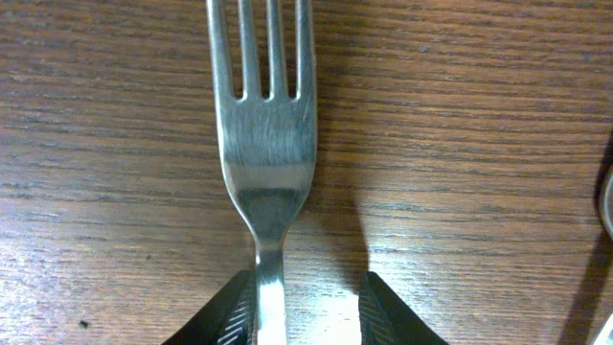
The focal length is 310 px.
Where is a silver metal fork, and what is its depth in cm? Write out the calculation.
Position in the image: (266, 126)
Edges: (223, 173), (313, 167)
Apparent span = sqrt((313 - 223)^2 + (173 - 167)^2) = 90 px
True span ≈ 2.4 cm
Depth = focal length * true span / apparent span = 310 * 2.4 / 90 = 8.3 cm
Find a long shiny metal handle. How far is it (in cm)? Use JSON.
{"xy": [269, 257], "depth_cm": 9.1}
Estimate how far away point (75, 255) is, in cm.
9.3
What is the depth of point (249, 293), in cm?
8.7
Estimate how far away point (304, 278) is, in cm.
9.7
